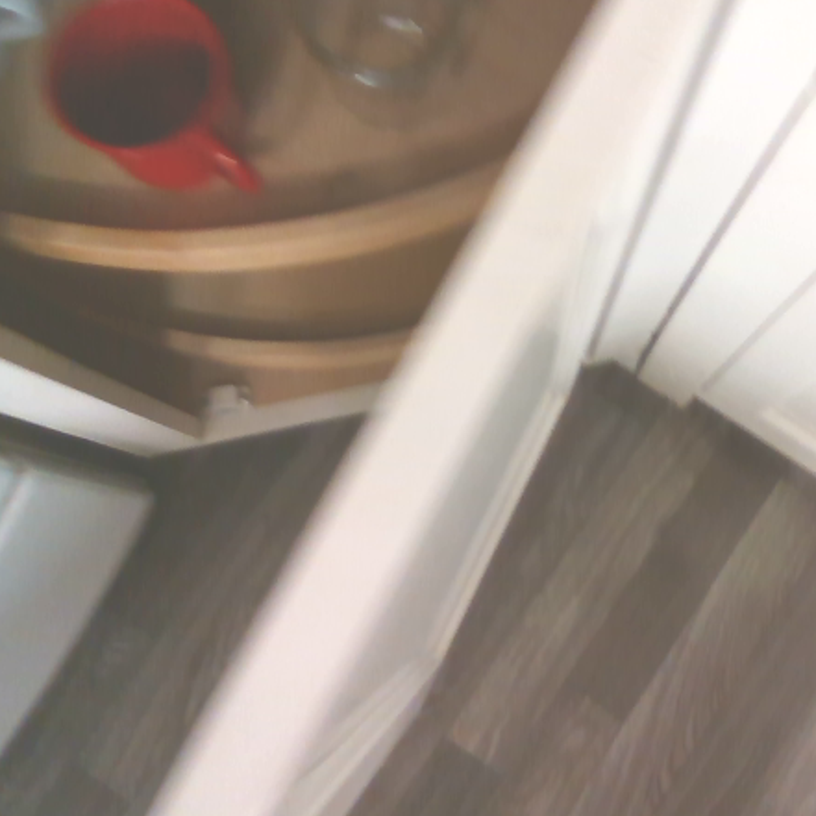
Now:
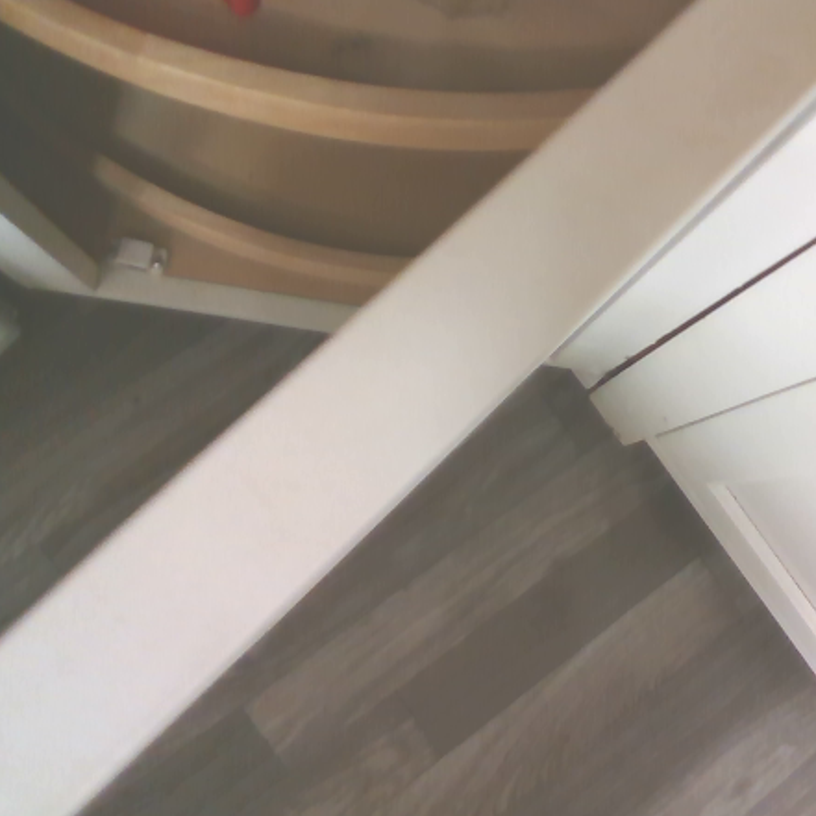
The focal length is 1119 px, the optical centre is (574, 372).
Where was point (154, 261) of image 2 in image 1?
[240, 398]
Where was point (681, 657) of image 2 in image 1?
[797, 567]
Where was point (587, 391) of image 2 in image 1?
[633, 372]
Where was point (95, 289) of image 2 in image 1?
[202, 438]
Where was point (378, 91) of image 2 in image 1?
[370, 209]
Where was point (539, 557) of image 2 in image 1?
[644, 527]
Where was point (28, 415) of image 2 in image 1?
[186, 560]
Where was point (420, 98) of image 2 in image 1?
[404, 201]
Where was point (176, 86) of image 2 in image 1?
[220, 262]
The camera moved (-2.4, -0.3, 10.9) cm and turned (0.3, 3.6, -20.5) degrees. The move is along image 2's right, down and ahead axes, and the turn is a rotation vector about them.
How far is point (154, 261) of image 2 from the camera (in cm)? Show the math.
Match in image 1: (240, 398)
Lens distortion: small
Without the rotation = (240, 398) rotated by (-0.3, -3.6, 20.5) degrees = (175, 271)
Disparity in x = 175 - 154 = 21 px
Pixels from centre = 175 - 574 = -399 px
Depth = (focal length * move right - pixels from centre * move ahead) / disparity = (1119 * (-2.4) - (-399) * 10.9) / 21 = (-2685.6 - (-4349.1)) / 21 = 1663.5 / 21 = 79.2 cm
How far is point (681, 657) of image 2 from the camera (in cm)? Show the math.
Match in image 1: (797, 567)
Lens distortion: small
Without the rotation = (797, 567) rotated by (-0.3, -3.6, 20.5) degrees = (644, 624)
Disparity in x = 644 - 681 = -37 px
Pixels from centre = 644 - 574 = 70 px
Depth = (focal length * move right - pixels from centre * move ahead) / disparity = (1119 * (-2.4) - 70 * 10.9) / (-37) = (-2685.6 - 763) / (-37) = -3448.6 / (-37) = 93.2 cm
